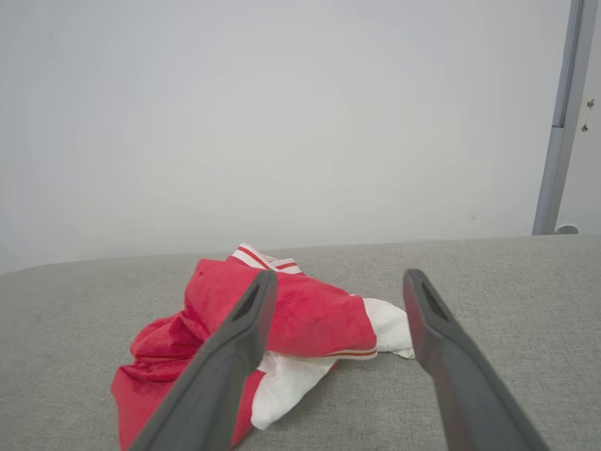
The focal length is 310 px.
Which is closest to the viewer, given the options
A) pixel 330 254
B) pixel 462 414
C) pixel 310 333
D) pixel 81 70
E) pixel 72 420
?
pixel 462 414

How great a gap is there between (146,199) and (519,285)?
2.007 feet

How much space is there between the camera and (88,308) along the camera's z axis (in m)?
0.40

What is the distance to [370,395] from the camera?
21.2 centimetres

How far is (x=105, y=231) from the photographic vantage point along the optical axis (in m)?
0.67

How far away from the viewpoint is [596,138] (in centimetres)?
46.7

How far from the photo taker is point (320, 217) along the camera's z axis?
1.856 ft

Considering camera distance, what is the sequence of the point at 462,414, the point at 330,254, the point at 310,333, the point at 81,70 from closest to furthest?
the point at 462,414, the point at 310,333, the point at 330,254, the point at 81,70

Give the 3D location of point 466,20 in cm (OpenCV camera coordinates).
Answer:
(22.3, -27.7, 39.3)

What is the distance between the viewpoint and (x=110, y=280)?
0.46 metres

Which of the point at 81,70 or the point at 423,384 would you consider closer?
the point at 423,384

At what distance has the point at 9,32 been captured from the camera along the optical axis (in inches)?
20.40

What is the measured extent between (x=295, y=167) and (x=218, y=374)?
479 millimetres

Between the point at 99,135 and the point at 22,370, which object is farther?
the point at 99,135

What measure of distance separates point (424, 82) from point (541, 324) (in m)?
0.35

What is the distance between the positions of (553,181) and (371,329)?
1.810 feet

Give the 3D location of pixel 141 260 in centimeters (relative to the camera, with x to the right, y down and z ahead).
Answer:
(-24.3, 5.4, 50.2)

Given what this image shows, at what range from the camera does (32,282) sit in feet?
1.69

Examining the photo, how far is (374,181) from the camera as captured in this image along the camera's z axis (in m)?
0.52

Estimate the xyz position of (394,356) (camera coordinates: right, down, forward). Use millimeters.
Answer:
(73, 102, 234)

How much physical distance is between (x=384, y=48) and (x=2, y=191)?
2.589 ft

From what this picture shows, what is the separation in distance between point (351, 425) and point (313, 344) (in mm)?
71

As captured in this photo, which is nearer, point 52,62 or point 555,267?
point 555,267
